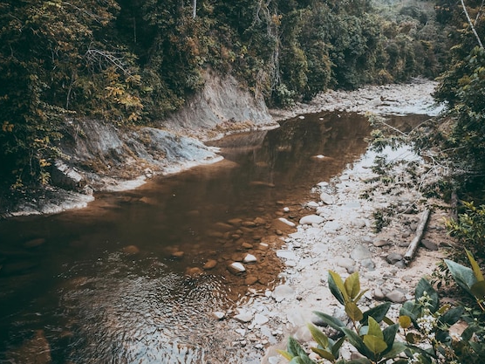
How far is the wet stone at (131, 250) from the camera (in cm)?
717.4
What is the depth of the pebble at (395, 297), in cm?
542.2
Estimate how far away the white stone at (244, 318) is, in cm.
539.8
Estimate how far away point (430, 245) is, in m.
6.934
